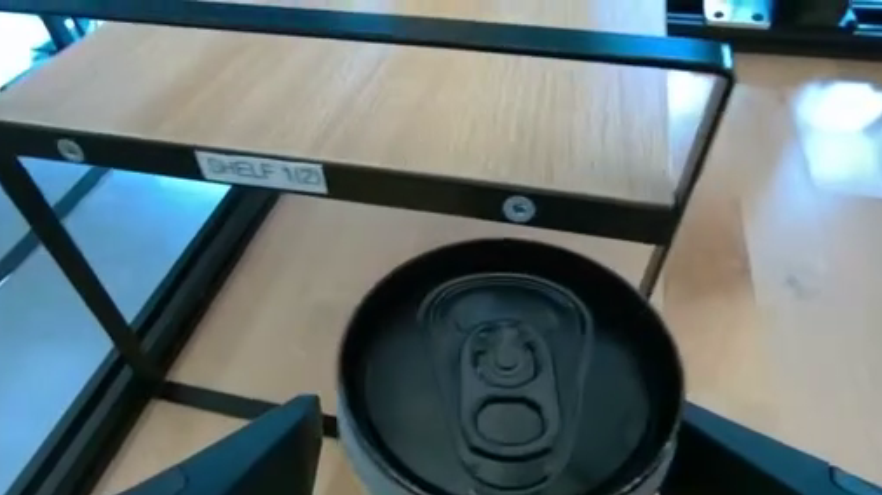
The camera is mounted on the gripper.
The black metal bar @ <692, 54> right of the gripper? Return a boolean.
True
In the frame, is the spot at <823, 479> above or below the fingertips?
In the frame, the spot at <823, 479> is below the fingertips.
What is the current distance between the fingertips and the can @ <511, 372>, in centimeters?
Something like 2.7 cm.
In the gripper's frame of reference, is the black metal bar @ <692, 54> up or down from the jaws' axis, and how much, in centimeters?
It's 6.6 cm up.
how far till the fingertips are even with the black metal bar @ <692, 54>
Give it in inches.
0.6 in from the fingertips.
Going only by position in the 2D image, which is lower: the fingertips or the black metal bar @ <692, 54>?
In the 2D image, the fingertips appear lower than the black metal bar @ <692, 54>.
